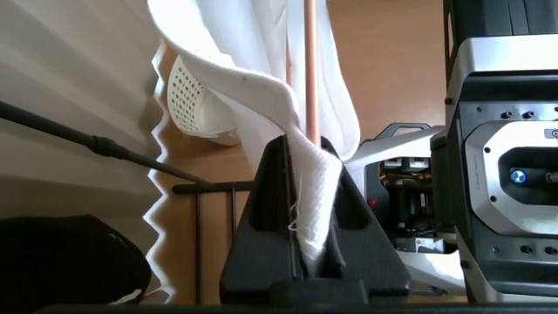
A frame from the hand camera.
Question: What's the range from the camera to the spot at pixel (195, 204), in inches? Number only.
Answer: 50.9

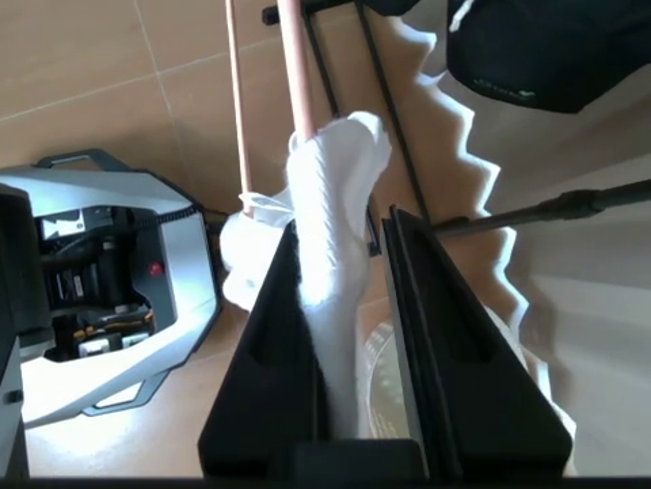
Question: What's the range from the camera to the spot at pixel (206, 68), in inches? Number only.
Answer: 47.1

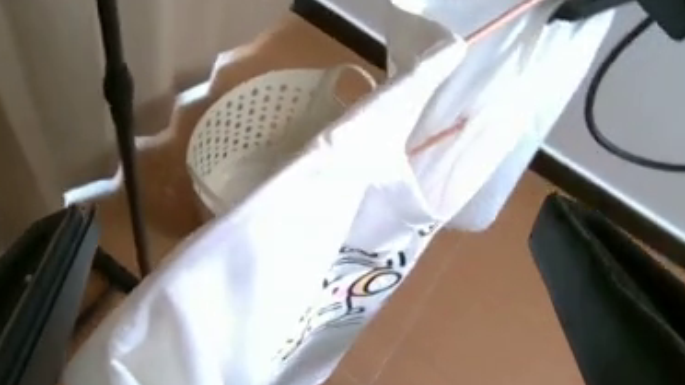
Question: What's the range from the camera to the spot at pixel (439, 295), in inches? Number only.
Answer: 58.6

